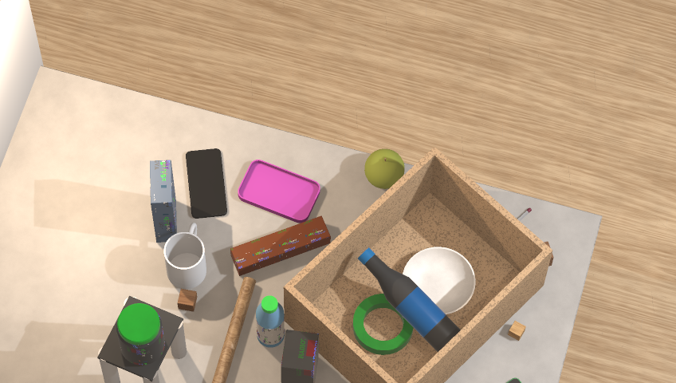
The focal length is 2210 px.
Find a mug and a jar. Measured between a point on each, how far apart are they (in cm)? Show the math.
Mug: pixel (185, 258), depth: about 422.0 cm
Jar: pixel (140, 334), depth: about 387.6 cm
Gap in the image plane: about 13.4 cm
Depth gap = 422.0 - 387.6 = 34.4 cm
Total distance = sqrt(gap in the image plane^2 + depth gap^2) = sqrt(13.4^2 + 34.4^2) = 36.9 cm
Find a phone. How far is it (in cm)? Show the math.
Pixel: (206, 183)
Opposite edges: (189, 185), (223, 181)
Size in the image = sqrt((223 - 189)^2 + (185 - 181)^2) = 34 px
Physical size: about 6.6 cm
Depth = focal length * physical size / size in the image = 2210 * 6.6 / 34 = 429.0 cm
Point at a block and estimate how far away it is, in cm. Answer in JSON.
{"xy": [516, 330], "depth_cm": 414.7}
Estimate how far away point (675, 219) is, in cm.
507.6
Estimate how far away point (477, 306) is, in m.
4.19
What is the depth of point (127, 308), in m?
3.90
